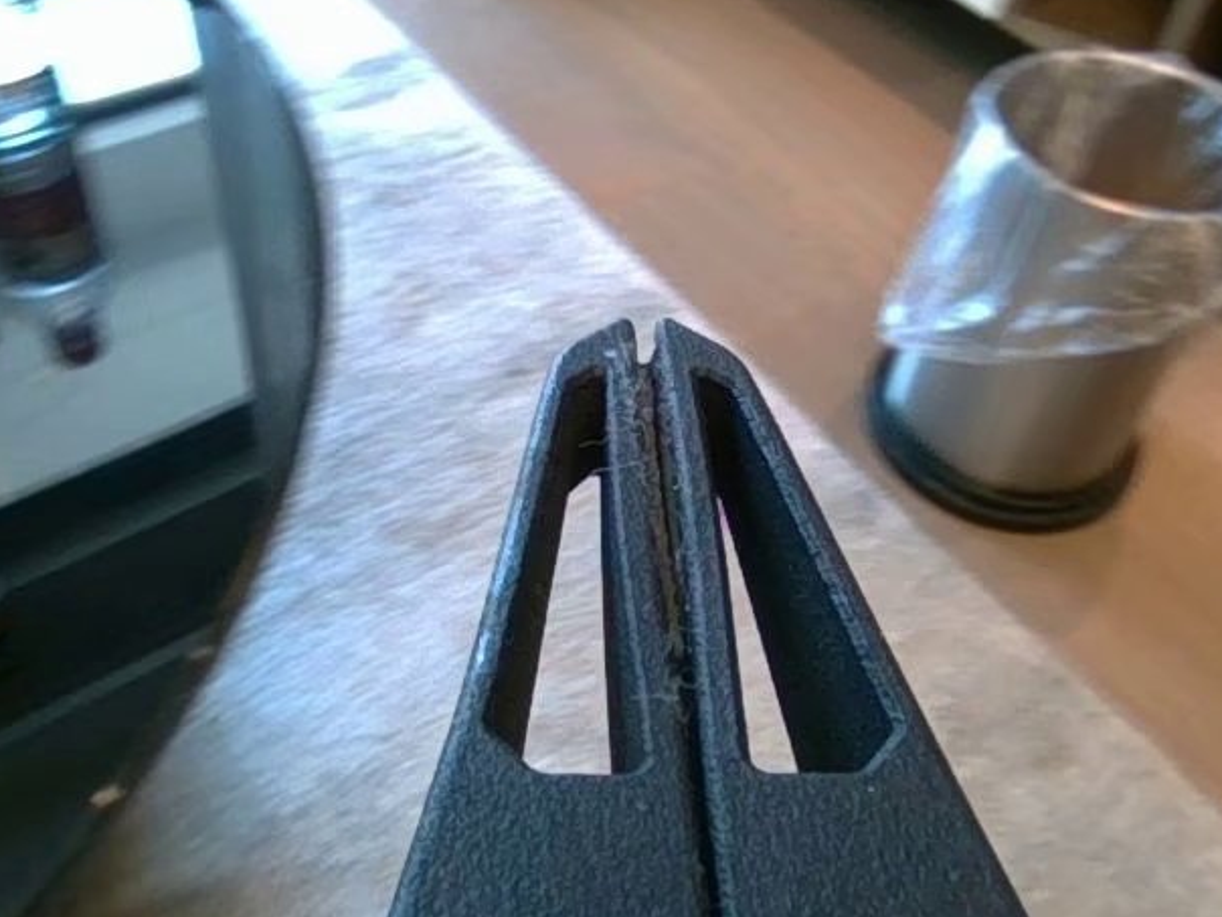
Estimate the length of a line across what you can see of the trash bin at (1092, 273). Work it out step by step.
True size ≈ 36.2 cm
Edges: (986, 523), (1182, 63)
Size in pixels = sqrt((1182 - 986)^2 + (523 - 63)^2) = 500 px
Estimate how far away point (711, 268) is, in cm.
124.4
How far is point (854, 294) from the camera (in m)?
1.230
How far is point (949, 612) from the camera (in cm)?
98.1
